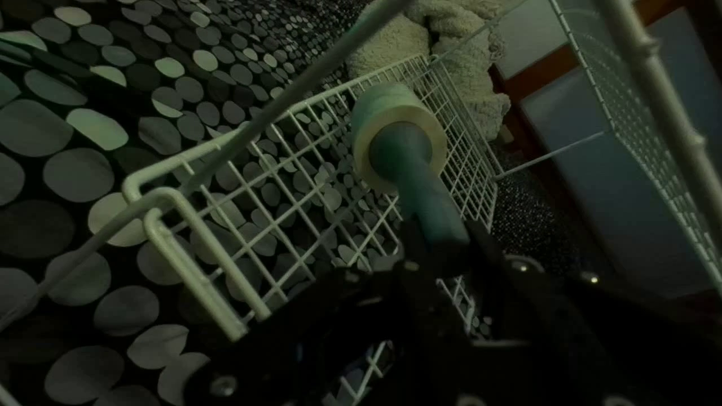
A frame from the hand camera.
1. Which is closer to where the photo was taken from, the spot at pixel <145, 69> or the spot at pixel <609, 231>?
spot at pixel <145, 69>
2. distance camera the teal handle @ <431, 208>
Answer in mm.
166
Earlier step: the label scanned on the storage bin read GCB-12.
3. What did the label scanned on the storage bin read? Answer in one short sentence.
The label on the storage bin read GCB-12.
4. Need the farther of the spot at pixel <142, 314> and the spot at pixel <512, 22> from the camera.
spot at pixel <512, 22>
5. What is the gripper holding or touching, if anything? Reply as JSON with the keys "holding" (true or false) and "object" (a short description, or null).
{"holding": true, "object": "teal rod-like handle with a pale round end"}
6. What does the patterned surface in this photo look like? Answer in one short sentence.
It is a dark fabric-like surface covered in grey and whitish round spots.
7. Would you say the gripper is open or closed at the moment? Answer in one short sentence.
The gripper looks closed around an object.
